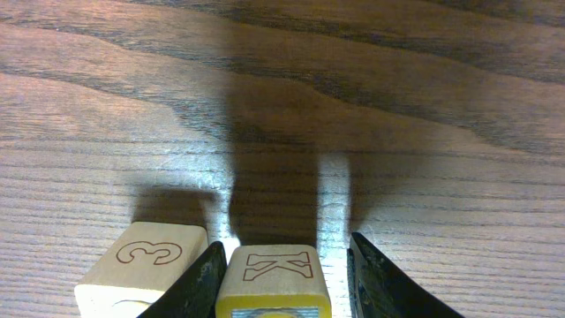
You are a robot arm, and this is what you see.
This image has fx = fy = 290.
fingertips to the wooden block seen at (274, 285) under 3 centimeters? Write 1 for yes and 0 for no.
1
